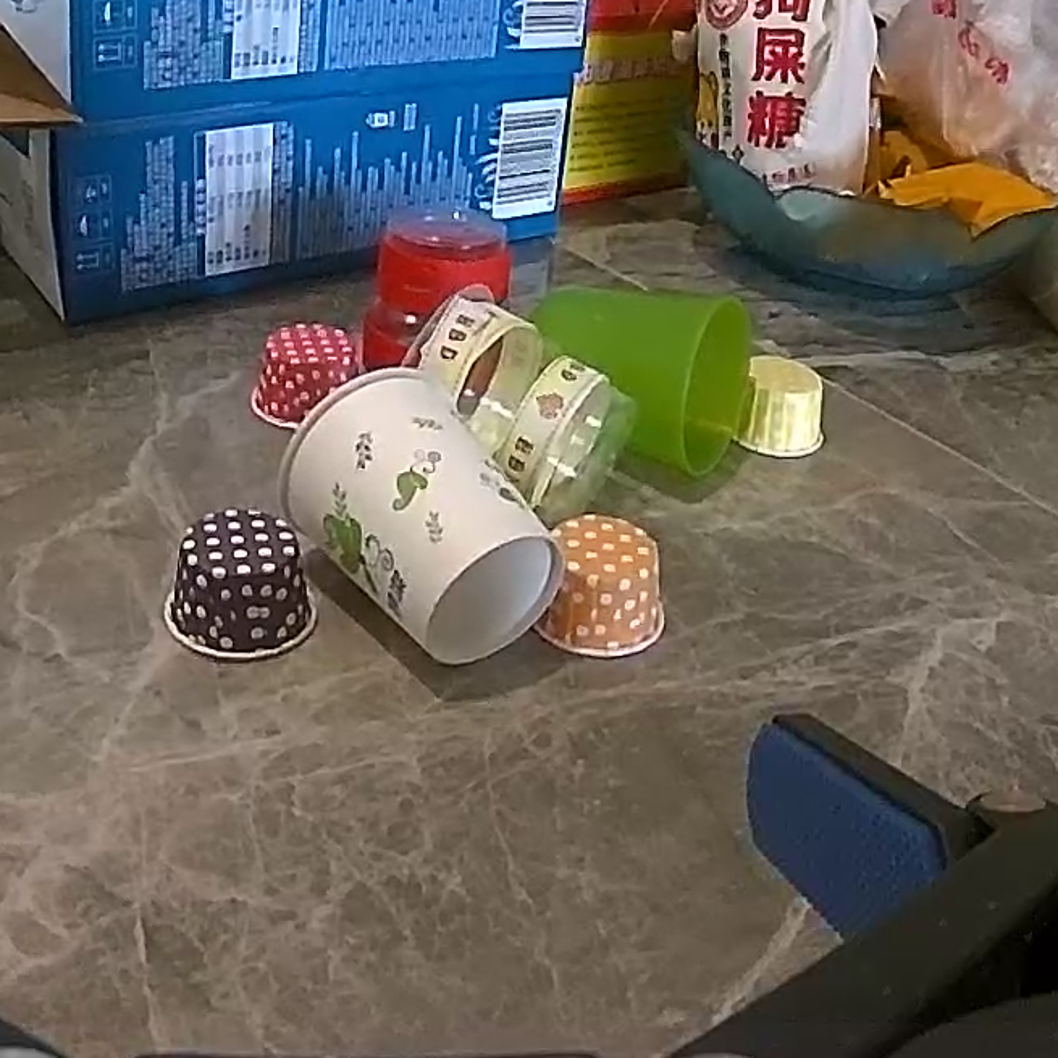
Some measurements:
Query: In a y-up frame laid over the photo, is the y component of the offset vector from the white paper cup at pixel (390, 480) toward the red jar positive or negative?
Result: Positive.
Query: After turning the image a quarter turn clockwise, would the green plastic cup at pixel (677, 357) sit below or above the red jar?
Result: Below.
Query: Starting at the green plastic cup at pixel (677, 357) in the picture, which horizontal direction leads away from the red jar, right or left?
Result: Right.
